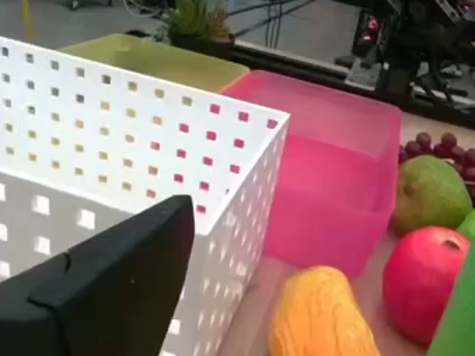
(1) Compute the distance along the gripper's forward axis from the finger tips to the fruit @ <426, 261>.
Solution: 14.6 centimeters
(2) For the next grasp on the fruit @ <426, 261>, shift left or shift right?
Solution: right
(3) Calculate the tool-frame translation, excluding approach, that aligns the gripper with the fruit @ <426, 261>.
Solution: 6.9 centimeters right / 12.3 centimeters down
